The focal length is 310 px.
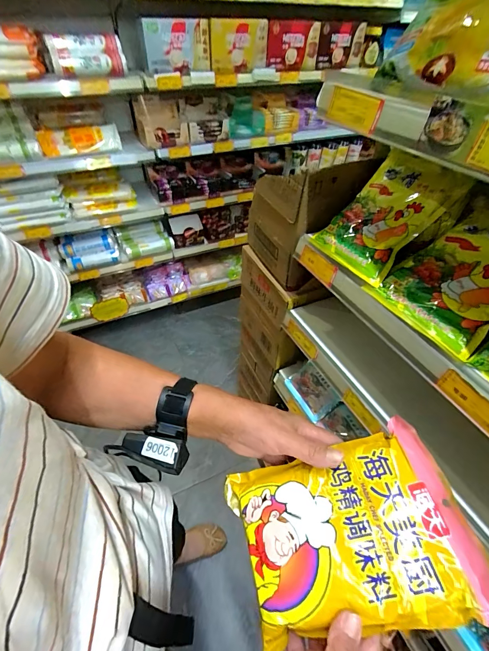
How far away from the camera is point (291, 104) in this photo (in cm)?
150.5

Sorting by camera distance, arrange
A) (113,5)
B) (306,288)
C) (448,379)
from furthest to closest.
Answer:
(113,5) → (306,288) → (448,379)

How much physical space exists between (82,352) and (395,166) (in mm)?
568

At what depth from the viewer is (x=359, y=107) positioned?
0.418 meters

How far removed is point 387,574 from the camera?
0.910ft

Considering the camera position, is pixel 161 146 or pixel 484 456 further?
pixel 161 146

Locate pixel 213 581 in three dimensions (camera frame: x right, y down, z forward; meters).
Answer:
(-0.103, 0.854, 1.050)

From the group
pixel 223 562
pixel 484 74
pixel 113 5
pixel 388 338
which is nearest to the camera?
pixel 484 74

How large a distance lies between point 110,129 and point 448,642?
1.853 metres

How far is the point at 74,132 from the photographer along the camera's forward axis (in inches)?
51.38

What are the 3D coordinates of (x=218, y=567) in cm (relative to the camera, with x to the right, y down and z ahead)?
(-8.8, 83.0, 107.7)

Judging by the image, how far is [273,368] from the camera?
3.162ft

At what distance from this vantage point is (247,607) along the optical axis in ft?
3.246

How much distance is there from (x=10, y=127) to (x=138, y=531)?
5.349 feet

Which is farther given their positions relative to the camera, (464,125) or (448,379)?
(448,379)

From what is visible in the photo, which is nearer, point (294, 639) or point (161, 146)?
point (294, 639)

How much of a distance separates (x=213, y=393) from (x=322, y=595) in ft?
0.688

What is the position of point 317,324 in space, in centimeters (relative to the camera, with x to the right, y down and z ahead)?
(16.9, -0.2, 73.0)

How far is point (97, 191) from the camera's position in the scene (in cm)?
144.9

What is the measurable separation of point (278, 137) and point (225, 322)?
3.369 ft

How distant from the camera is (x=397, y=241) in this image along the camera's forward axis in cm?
49.3

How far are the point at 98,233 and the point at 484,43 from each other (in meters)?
1.564

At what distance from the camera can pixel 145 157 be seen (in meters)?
1.368
